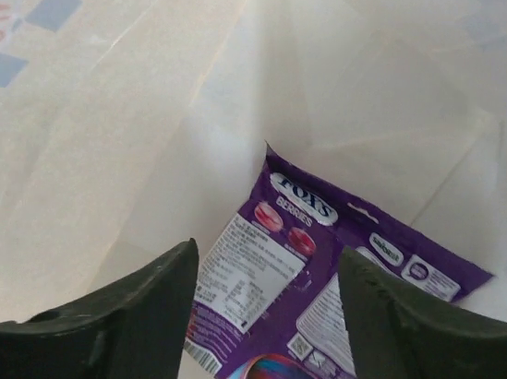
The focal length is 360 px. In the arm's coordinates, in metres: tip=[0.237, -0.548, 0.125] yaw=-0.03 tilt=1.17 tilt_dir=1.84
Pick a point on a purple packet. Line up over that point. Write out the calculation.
Purple packet: pixel (268, 332)
Spot straight below the gripper: (332, 261)
Offset right in the picture ≈ -0.044 m
Offset up in the picture ≈ -0.041 m
Picture right, in the arm's axes = (cos(yaw), sin(yaw)) = (cos(-0.03), sin(-0.03)) = (1.000, -0.030)
Picture up, in the arm's axes = (-sin(yaw), cos(yaw)) = (0.030, 1.000)
Move = offset right × picture right + offset up × picture up = -0.044 × (1.000, -0.030) + (-0.041) × (0.030, 1.000) = (-0.045, -0.040) m
New position = tip + move = (0.237, -0.548) + (-0.045, -0.040) = (0.192, -0.588) m
Distance to move = √((-0.045)² + (-0.040)²) = 0.060 m
Lined up already (within 0.02 m)? 0.060 ≥ 0.02, so no
